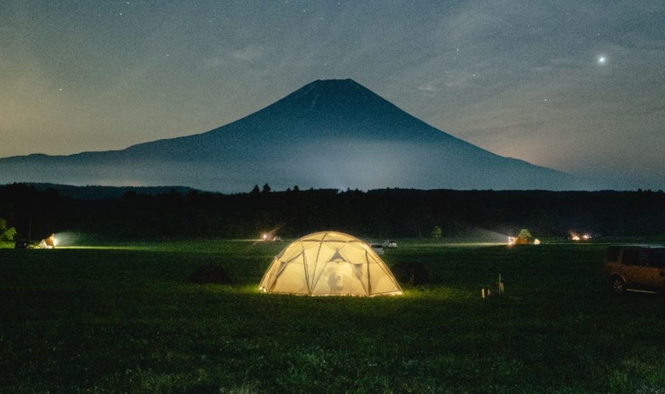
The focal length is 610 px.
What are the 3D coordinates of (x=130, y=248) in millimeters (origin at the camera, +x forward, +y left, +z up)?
(68812, 22773, -5841)

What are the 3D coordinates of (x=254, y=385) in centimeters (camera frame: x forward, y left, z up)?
(893, 114, -275)

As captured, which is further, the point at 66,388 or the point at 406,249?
the point at 406,249

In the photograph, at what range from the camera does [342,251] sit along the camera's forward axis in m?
21.8

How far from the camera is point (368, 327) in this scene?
47.9ft

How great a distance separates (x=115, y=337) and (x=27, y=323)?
3.07 metres

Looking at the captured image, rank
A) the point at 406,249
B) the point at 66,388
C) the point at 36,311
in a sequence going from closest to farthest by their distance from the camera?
the point at 66,388 < the point at 36,311 < the point at 406,249

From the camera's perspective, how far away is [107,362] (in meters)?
10.4

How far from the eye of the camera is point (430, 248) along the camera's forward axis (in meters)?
70.0

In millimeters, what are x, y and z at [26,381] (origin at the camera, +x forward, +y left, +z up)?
(8984, 4492, -2719)

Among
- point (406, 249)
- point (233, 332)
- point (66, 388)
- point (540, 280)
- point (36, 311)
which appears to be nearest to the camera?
point (66, 388)

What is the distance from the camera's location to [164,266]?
127 ft

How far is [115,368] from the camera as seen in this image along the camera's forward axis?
10.0m

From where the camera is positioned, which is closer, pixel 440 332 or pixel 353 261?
pixel 440 332

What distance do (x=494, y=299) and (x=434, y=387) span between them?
12671 mm

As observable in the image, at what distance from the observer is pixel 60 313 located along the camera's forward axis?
54.5 feet

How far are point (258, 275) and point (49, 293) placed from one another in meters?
11.6

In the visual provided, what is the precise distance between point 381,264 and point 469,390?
44.5 feet

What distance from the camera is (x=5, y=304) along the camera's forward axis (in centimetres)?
1845

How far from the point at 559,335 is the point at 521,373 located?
418 centimetres

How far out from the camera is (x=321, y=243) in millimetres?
21906

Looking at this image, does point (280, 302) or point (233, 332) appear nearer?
point (233, 332)

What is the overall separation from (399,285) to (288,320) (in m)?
10.7
